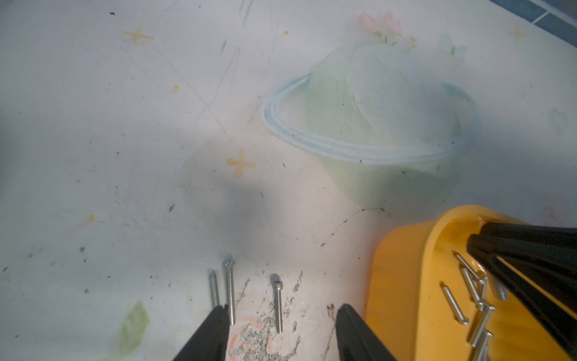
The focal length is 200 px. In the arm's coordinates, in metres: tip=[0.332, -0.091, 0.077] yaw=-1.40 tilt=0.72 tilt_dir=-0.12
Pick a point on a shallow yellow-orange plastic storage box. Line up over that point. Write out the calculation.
Shallow yellow-orange plastic storage box: pixel (411, 320)
Where the gripper would land: (260, 279)
Offset right in the picture ≈ 0.084 m
Offset up in the picture ≈ -0.015 m
Picture right, in the arm's axes = (cos(yaw), sin(yaw)) = (cos(-1.40), sin(-1.40)) = (0.170, -0.985)
Picture up, in the arm's axes = (-sin(yaw), cos(yaw)) = (0.985, 0.170)
Move = offset right × picture right + offset up × picture up = 0.084 × (0.170, -0.985) + (-0.015) × (0.985, 0.170) = (0.000, -0.085) m
New position = tip + move = (0.332, -0.091) + (0.000, -0.085) = (0.332, -0.176) m
Distance to move = √(0.000² + (-0.085)²) = 0.085 m
Lined up already (within 0.02 m)? 0.085 ≥ 0.02, so no
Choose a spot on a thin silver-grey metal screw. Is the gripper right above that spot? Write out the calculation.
Thin silver-grey metal screw: pixel (459, 316)
Where the gripper would land: (260, 279)
Offset right in the picture ≈ 0.189 m
Offset up in the picture ≈ -0.037 m
Picture right, in the arm's axes = (cos(yaw), sin(yaw)) = (cos(-1.40), sin(-1.40)) = (0.170, -0.985)
Picture up, in the arm's axes = (-sin(yaw), cos(yaw)) = (0.985, 0.170)
Move = offset right × picture right + offset up × picture up = 0.189 × (0.170, -0.985) + (-0.037) × (0.985, 0.170) = (-0.004, -0.192) m
New position = tip + move = (0.332, -0.091) + (-0.004, -0.192) = (0.328, -0.283) m
Distance to move = √((-0.004)² + (-0.192)²) = 0.192 m
Lined up (within 0.02 m)? 0.192 ≥ 0.02, so no
